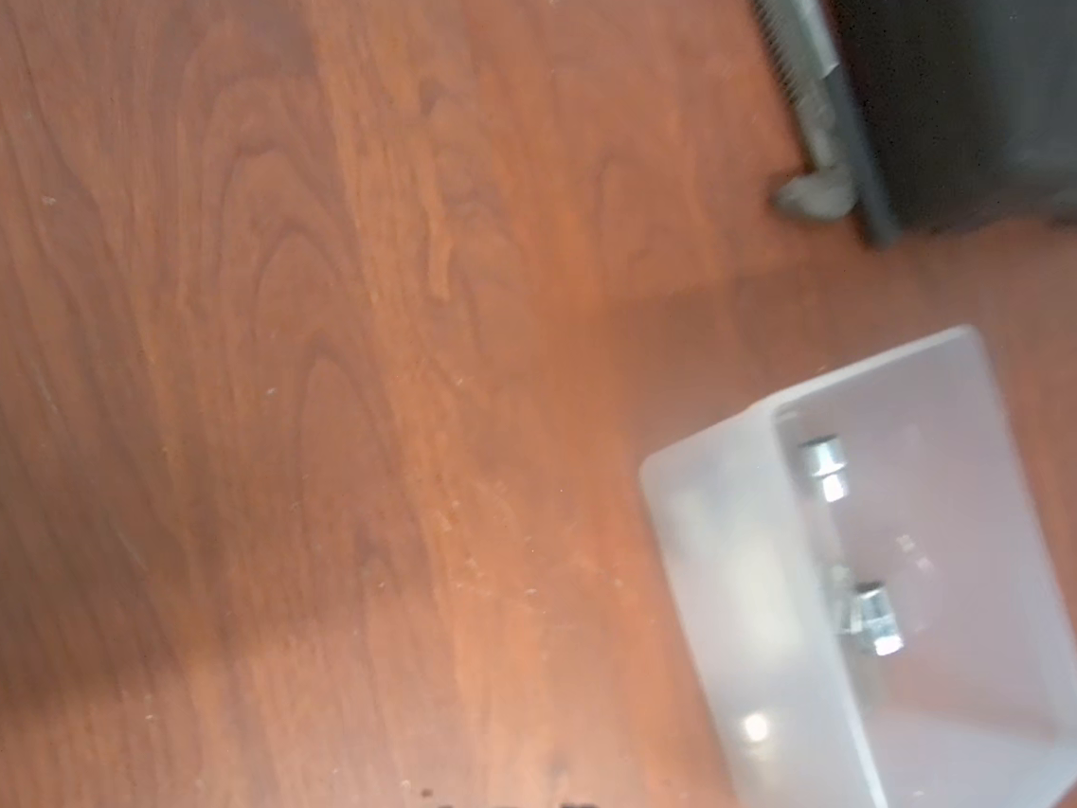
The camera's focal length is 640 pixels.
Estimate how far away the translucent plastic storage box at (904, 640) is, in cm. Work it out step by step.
True span ≈ 12.4 cm
Edge pixels: (706, 702), (1059, 592)
Apparent span = √((1059 - 706)² + (702 - 592)²) = 370 px
Depth = focal length · true span / apparent span = 640 · 12.4 / 370 = 21.4 cm
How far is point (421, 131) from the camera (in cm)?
22.6
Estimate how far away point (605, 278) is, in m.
0.25
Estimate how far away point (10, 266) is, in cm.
17.0
